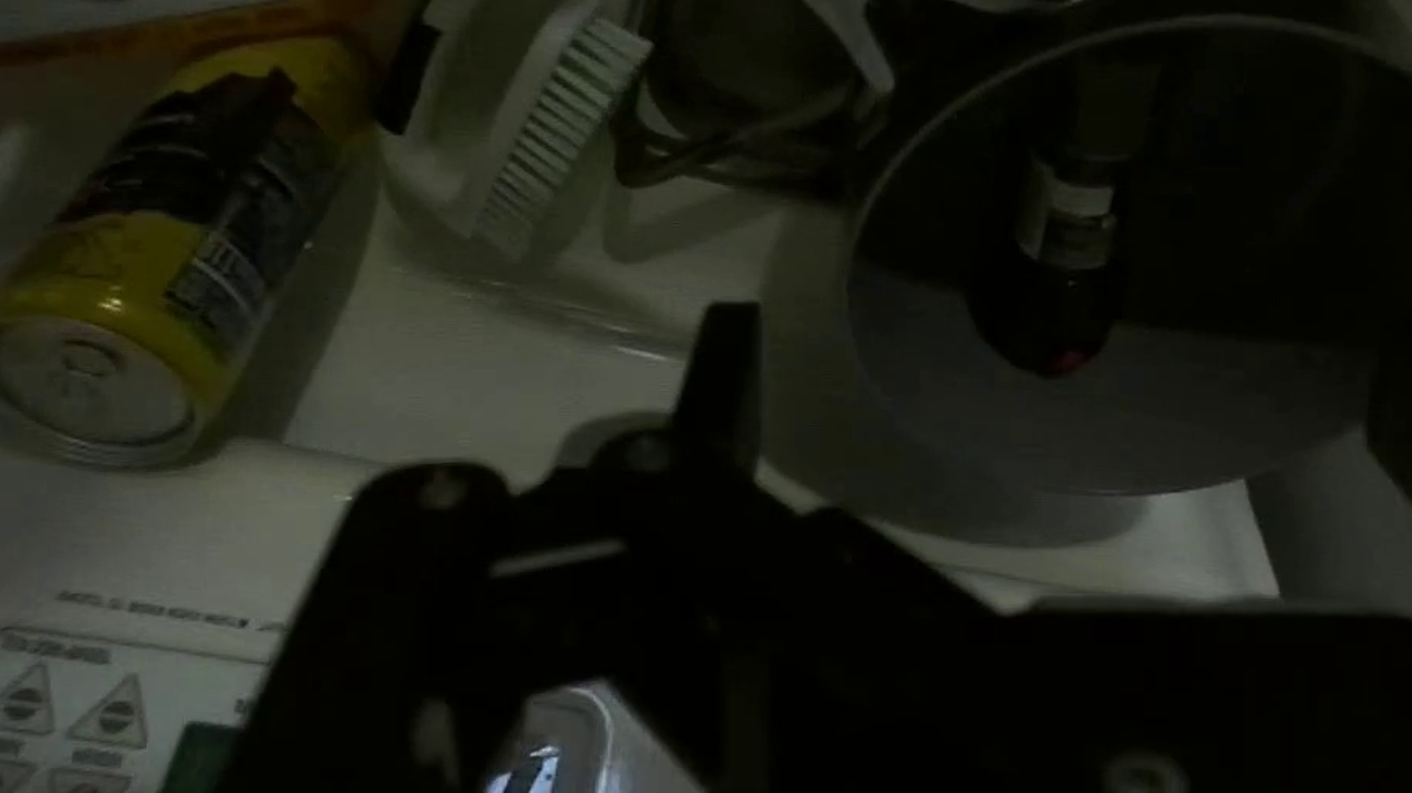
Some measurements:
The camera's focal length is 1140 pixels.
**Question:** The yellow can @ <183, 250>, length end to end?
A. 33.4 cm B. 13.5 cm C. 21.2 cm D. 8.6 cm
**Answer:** B

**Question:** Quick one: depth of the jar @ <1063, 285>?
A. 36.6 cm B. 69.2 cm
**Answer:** A

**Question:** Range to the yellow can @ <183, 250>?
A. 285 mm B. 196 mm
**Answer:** A

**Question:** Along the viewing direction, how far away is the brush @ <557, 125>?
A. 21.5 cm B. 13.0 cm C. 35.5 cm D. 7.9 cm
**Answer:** C

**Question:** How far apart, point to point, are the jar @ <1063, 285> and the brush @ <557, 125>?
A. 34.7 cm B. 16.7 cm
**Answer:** B

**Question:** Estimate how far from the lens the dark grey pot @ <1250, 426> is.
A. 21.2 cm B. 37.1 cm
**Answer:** B

